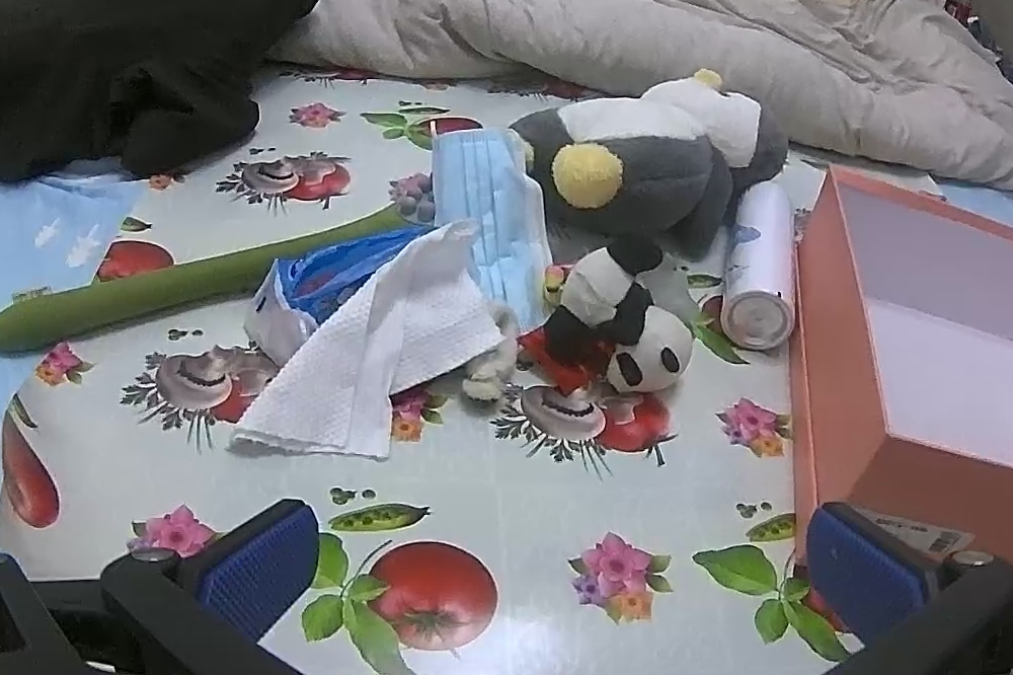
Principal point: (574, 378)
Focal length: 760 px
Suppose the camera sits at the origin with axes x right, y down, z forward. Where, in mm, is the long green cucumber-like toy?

(-286, -31, 520)

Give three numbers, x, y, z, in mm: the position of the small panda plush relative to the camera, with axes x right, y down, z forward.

(45, -4, 533)

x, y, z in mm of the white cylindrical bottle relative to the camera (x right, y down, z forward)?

(162, -47, 611)

